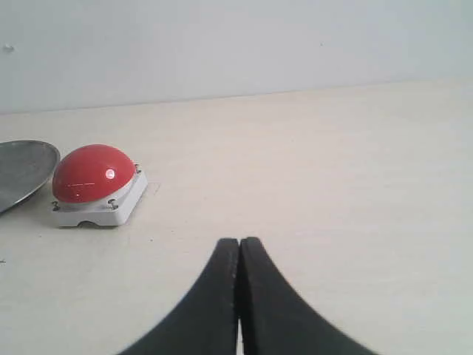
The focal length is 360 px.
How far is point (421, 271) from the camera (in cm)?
31.8
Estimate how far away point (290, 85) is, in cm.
65.6
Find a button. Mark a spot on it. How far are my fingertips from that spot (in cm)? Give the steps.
Where the fingertips would meet: pixel (239, 266), depth ≈ 12.0 cm
Button: pixel (94, 178), depth ≈ 38.9 cm
Ahead = object depth − fingertip depth = 38.9 − 12.0 = 26.9 cm
Right of the fingertips ≈ -15.0 cm
Down from the fingertips ≈ -1.8 cm
Straight-line distance = √(ahead² + right² + down²) = √(26.9² + (-15.0)² + (-1.8)²) = 30.9 cm
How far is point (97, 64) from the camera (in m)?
0.65
